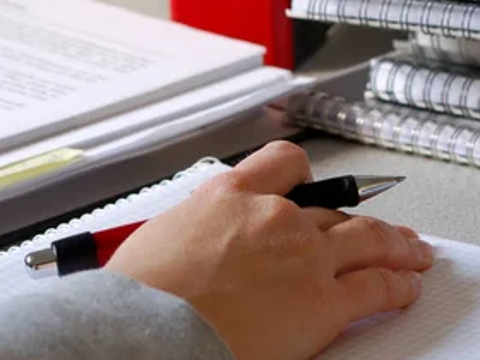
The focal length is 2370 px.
The distance between the lens and the pen seen at (114, 237) is 0.828 meters.
The range from the camera to the spot at pixel (474, 300) is 0.822 meters.
Depth comparison of the spot at pixel (199, 14) and the spot at pixel (350, 239): the farther is the spot at pixel (199, 14).
The range from the camera to the spot at pixel (419, 139) is 0.996 meters.
